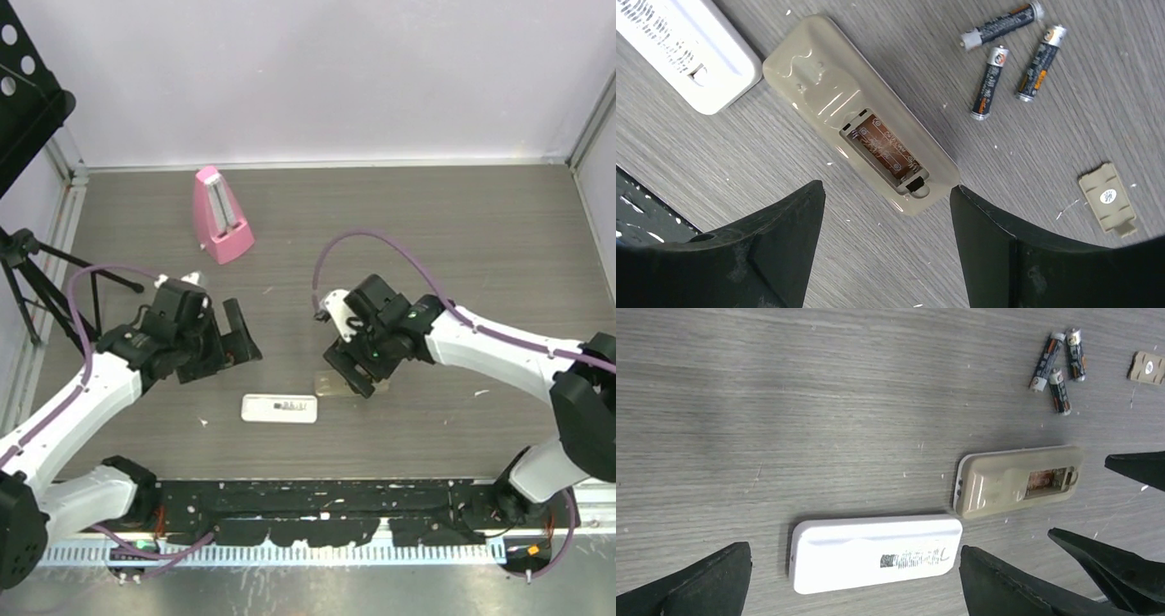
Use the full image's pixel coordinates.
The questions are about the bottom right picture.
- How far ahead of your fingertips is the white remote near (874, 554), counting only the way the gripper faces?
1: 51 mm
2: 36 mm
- 1
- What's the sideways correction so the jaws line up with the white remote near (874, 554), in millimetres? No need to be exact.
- 13 mm right.
